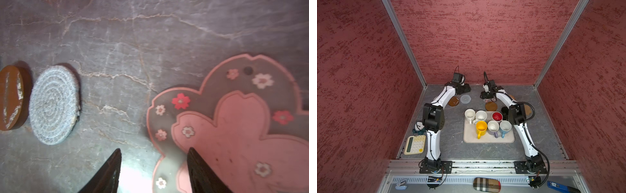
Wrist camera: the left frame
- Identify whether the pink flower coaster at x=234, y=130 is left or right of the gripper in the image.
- Right.
